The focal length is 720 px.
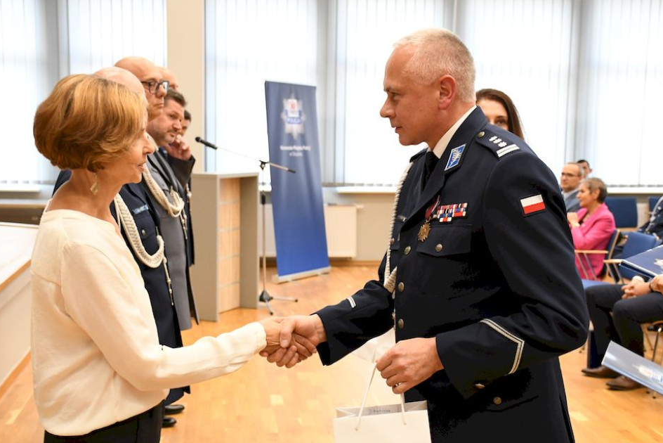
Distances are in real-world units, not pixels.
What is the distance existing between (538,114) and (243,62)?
3.88 meters

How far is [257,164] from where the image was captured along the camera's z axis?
28.7ft

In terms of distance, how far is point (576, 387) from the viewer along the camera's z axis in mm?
4584

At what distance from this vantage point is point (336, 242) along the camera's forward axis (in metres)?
8.98

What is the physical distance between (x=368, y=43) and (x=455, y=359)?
792 centimetres

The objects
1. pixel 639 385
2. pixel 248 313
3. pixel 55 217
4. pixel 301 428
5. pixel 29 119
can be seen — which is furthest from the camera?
pixel 29 119

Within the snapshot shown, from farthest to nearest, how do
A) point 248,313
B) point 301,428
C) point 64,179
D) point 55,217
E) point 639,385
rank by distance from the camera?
point 248,313, point 639,385, point 301,428, point 64,179, point 55,217

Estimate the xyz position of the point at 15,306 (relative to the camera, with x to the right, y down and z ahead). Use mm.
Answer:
(-1958, 524, 4419)

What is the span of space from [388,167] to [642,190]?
3485 millimetres

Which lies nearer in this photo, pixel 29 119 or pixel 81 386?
pixel 81 386

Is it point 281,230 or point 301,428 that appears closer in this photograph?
point 301,428

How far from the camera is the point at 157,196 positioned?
2985 millimetres

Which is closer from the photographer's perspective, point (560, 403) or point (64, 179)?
point (560, 403)

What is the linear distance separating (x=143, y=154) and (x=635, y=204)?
8.61 meters

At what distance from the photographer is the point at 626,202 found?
904cm

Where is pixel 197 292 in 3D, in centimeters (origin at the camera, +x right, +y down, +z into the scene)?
(-114, 61, 607)

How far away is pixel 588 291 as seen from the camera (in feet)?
16.2

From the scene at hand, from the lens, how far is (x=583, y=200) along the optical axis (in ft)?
19.8

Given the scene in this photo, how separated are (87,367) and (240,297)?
5.23 metres

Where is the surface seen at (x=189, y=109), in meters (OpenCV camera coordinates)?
(-1.36, -1.07, 6.84)

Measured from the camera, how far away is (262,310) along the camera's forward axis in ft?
21.5

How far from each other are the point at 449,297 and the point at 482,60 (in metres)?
8.22

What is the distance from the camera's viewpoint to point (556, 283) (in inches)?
53.0
